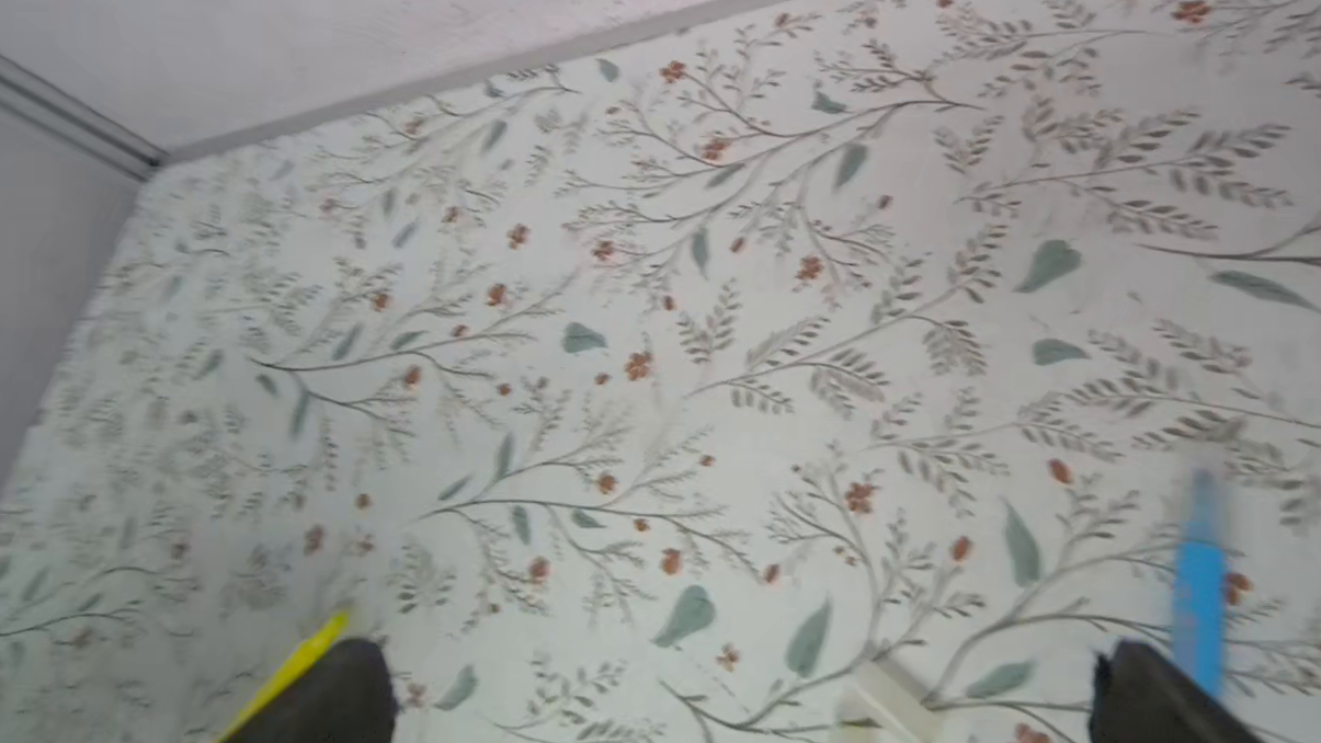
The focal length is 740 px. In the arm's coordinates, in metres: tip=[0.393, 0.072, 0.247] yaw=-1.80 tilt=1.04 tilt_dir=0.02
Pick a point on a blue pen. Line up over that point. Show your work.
Blue pen: at (1203, 560)
Where the gripper would land: (993, 718)
Error right in the image ≈ 0.083 m
Error up in the image ≈ 0.046 m
Image right, in the arm's axes = (cos(yaw), sin(yaw)) = (cos(-1.80), sin(-1.80)) = (-0.227, -0.974)
Image up, in the arm's axes = (-sin(yaw), cos(yaw)) = (0.974, -0.227)
Move = error right × image right + error up × image up = 0.083 × (-0.227, -0.974) + 0.046 × (0.974, -0.227) = (0.026, -0.091) m
Goal = tip + move = (0.393, 0.072) + (0.026, -0.091) = (0.419, -0.019) m
Distance to move = √(0.026² + (-0.091)²) = 0.095 m
Lined up to begin with (within 0.02 m)? 0.095 ≥ 0.02, so no
